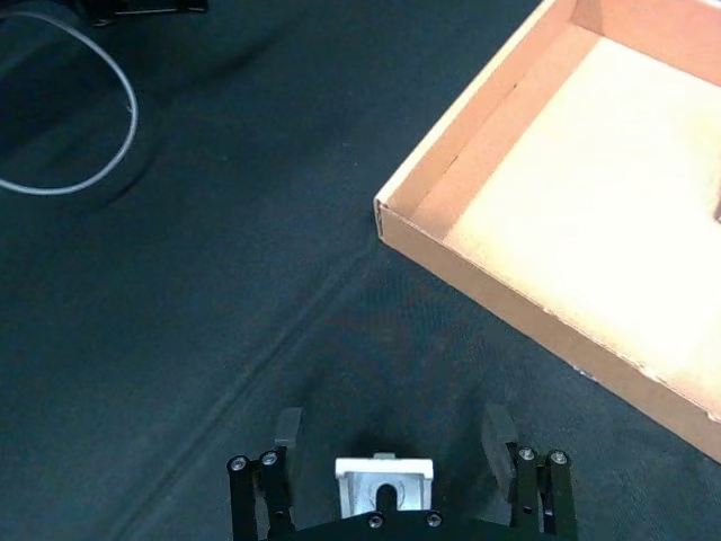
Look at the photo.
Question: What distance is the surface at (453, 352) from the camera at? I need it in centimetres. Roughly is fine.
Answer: Around 21 cm.

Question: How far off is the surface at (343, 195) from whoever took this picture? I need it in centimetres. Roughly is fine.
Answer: Around 25 cm.

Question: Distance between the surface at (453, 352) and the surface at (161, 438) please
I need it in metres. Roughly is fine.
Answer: Roughly 0.14 m.

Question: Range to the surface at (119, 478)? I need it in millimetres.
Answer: The surface at (119, 478) sits about 198 mm away.

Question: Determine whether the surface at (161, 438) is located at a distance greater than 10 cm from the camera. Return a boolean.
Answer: true

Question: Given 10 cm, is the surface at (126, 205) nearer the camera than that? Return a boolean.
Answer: false

